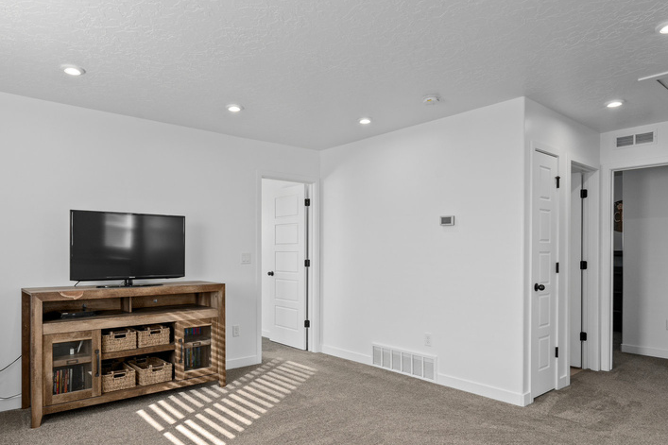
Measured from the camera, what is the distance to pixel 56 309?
3354mm

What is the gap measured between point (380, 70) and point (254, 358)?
317 cm

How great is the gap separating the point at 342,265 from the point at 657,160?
3217mm

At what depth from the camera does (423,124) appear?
4.48 m

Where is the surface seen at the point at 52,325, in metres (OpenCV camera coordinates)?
(-1.99, 0.73, 3.01)

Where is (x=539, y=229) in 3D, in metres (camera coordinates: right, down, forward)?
(1.69, 0.07, 3.89)

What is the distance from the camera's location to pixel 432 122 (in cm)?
441

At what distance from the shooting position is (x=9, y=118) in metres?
3.39

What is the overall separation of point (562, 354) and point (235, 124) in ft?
12.1

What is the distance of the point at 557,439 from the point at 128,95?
3.94 metres

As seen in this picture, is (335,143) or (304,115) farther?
(335,143)

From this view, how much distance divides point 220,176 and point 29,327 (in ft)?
7.35

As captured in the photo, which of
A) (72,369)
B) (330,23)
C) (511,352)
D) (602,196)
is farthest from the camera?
(602,196)

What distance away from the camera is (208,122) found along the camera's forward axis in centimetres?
429

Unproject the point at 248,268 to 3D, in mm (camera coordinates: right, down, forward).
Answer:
(-933, 509, 4822)

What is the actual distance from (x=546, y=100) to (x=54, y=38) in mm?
3553

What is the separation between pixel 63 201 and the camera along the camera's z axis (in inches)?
142

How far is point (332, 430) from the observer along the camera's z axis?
300 centimetres

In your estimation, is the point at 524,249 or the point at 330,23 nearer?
the point at 330,23

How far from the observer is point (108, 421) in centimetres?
304

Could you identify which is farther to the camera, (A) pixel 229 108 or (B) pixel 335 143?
(B) pixel 335 143

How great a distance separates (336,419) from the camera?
10.5ft

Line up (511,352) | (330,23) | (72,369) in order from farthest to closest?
(511,352)
(72,369)
(330,23)
